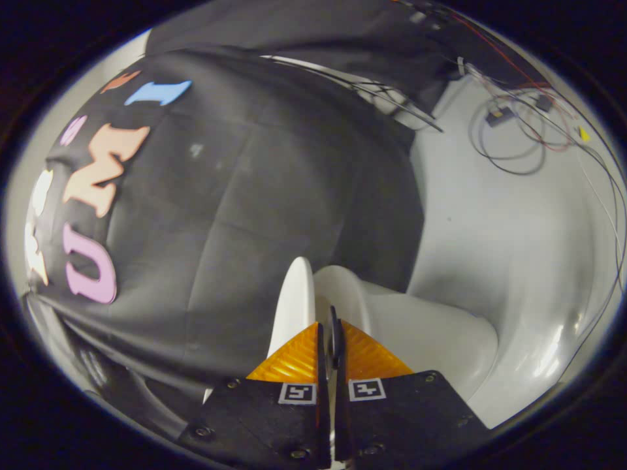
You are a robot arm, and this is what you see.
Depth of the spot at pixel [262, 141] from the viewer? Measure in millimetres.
604 mm
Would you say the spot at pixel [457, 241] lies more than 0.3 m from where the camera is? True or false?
True
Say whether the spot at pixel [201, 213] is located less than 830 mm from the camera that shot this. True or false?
True
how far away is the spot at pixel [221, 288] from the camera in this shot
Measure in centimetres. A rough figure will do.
62 cm
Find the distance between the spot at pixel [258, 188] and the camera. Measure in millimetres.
622 mm
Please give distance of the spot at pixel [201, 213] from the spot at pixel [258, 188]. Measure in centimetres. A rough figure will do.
20 cm
